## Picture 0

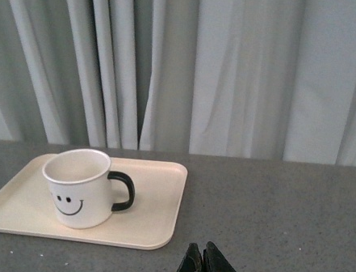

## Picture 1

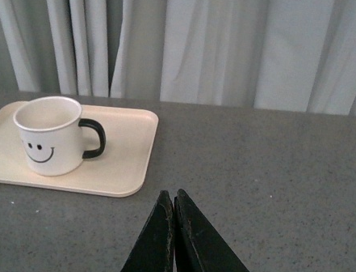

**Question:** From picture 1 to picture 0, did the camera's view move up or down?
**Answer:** up

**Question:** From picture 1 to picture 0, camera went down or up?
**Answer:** up

